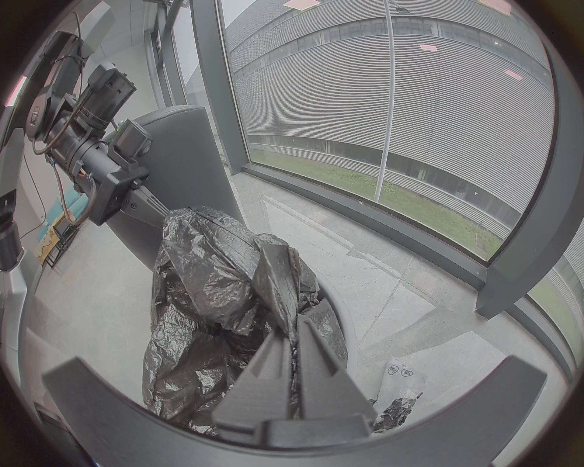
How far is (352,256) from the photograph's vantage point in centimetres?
45.8

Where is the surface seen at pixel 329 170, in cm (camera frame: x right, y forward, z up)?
(16.1, 62.7, 26.9)

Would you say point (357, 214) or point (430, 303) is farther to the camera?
point (357, 214)

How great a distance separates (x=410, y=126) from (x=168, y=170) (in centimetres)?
57.6

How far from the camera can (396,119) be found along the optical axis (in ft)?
1.090

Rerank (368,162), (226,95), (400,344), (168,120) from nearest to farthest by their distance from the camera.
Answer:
(168,120), (400,344), (368,162), (226,95)

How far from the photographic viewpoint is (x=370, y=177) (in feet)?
1.658

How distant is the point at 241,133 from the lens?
2.998ft

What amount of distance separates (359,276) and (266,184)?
0.686 meters

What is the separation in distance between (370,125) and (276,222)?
473mm

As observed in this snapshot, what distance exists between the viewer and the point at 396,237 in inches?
17.99

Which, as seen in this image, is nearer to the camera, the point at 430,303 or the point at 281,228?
the point at 430,303

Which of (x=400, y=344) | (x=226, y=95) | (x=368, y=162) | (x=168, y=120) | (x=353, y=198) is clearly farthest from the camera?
(x=226, y=95)

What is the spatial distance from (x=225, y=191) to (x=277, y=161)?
1.902 feet

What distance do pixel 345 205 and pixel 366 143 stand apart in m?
0.230

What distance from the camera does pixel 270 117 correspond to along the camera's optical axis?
68.5 centimetres

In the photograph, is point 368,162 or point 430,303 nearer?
point 430,303

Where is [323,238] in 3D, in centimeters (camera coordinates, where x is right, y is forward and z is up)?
(10.7, 52.3, -1.5)

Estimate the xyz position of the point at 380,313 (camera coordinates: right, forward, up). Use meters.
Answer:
(0.216, 0.327, -0.191)

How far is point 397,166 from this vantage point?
0.412 meters

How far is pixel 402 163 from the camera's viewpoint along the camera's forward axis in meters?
0.394

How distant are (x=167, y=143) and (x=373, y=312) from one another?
542mm

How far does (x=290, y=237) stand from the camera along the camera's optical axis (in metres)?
0.551
